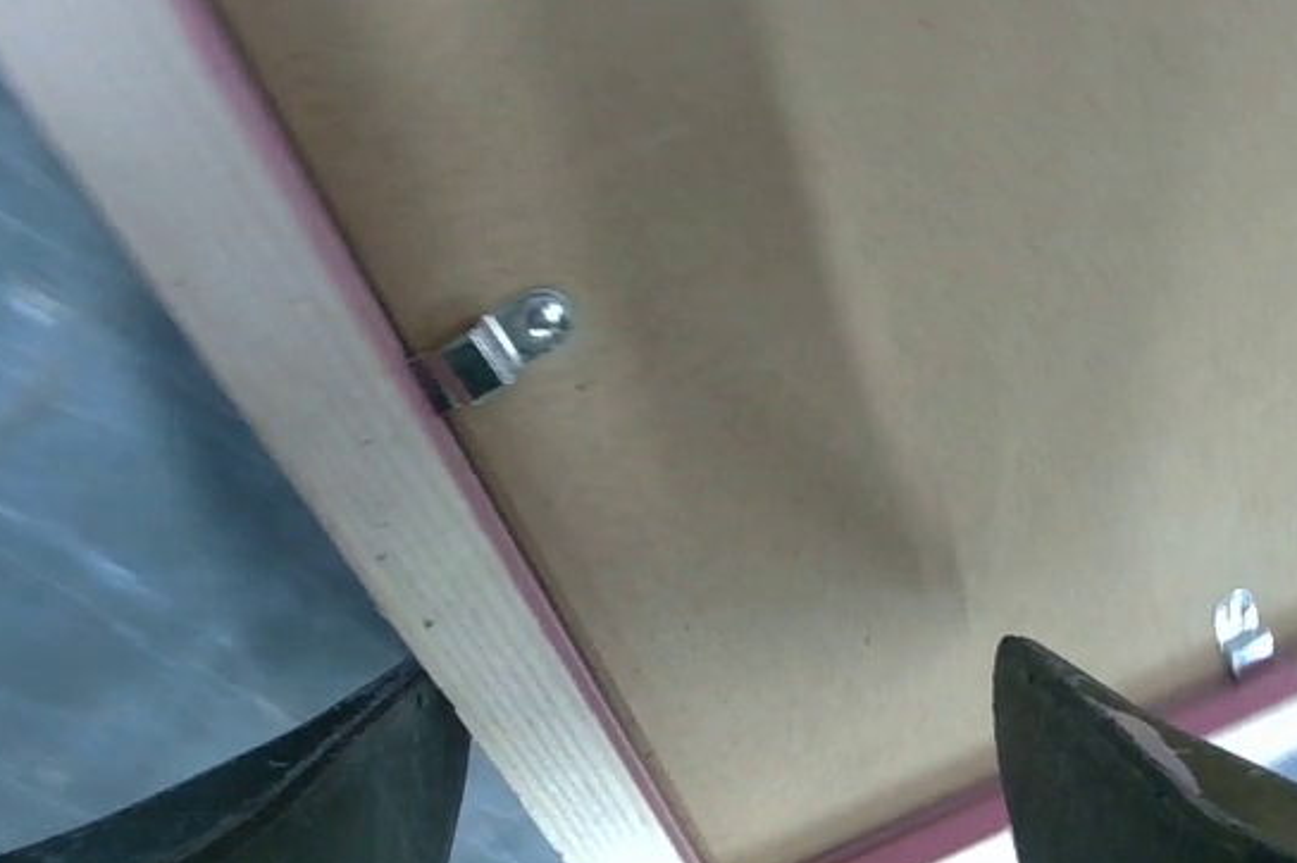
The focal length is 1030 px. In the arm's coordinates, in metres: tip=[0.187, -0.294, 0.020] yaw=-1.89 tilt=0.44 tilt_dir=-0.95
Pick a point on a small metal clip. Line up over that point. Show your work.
Small metal clip: pixel (1243, 637)
Going straight down, the gripper lands at: (709, 617)
Error right in the image: about 0.104 m
Error up in the image: about -0.024 m
Image right, in the arm's axes = (cos(yaw), sin(yaw)) = (cos(-1.89), sin(-1.89)) = (-0.314, -0.949)
Image up, in the arm's axes = (-sin(yaw), cos(yaw)) = (0.949, -0.314)
Move = error right * image right + error up * image up = 0.104 * (-0.314, -0.949) + (-0.024) * (0.949, -0.314) = (-0.055, -0.091) m
Target = tip + move = (0.187, -0.294) + (-0.055, -0.091) = (0.132, -0.385) m
Distance to move = sqrt((-0.055)^2 + (-0.091)^2) = 0.106 m
Lined up before the move (within 0.02 m)? 0.106 >= 0.02, so no
